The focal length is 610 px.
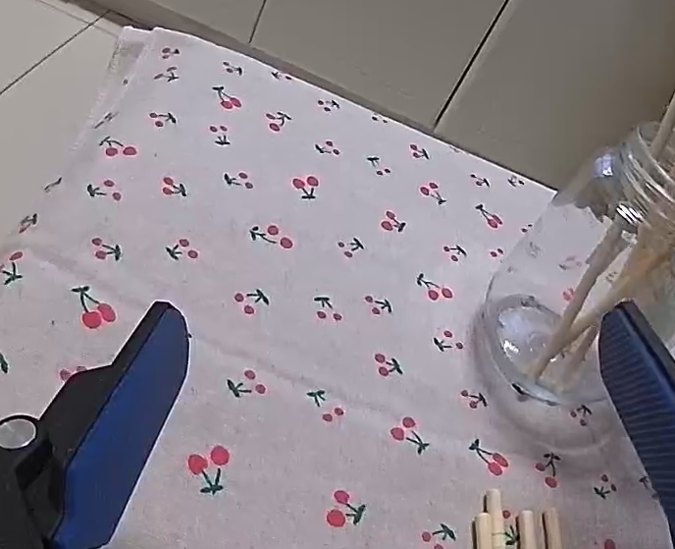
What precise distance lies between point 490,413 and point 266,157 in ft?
0.526

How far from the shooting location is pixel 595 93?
95.1 centimetres

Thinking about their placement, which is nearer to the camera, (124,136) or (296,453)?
(296,453)

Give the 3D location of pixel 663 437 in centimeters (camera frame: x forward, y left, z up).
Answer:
(8.4, -5.0, -2.8)

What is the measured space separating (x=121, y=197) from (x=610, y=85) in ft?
3.060

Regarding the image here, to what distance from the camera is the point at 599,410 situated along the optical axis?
270 millimetres

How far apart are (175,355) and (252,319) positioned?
0.112 metres

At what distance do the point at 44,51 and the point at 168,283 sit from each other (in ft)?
2.999

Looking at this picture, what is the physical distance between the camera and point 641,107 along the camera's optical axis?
3.091 feet

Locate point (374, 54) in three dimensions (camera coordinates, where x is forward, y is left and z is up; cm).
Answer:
(100.6, -6.2, 38.1)

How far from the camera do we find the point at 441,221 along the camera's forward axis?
318 millimetres

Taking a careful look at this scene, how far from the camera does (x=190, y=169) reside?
0.268 meters

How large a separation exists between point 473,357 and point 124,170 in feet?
0.566

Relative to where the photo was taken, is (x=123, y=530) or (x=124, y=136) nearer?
(x=123, y=530)

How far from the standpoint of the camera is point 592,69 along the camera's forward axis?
3.019ft

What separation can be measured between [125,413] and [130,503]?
0.089 metres

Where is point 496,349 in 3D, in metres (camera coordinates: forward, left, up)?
(0.266, -0.070, -0.035)

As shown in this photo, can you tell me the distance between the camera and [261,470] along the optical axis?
7.60 inches

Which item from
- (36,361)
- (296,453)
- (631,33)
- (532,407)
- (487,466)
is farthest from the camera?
(631,33)

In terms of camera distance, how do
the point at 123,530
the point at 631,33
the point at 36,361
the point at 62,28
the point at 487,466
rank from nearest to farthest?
the point at 123,530
the point at 36,361
the point at 487,466
the point at 631,33
the point at 62,28

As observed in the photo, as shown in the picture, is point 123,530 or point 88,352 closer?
point 123,530

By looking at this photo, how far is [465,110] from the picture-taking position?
1.042 m

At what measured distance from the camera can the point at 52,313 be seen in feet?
0.637
